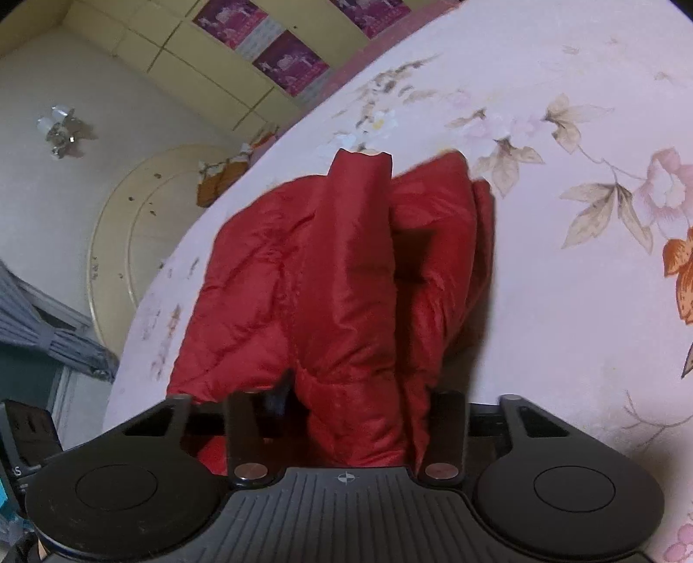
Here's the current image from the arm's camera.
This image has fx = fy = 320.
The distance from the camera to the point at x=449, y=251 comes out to 0.12 meters.
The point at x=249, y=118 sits 2.38 meters from the camera.
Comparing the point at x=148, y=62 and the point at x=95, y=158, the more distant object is the point at x=148, y=62.
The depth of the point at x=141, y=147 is 1.70 meters.
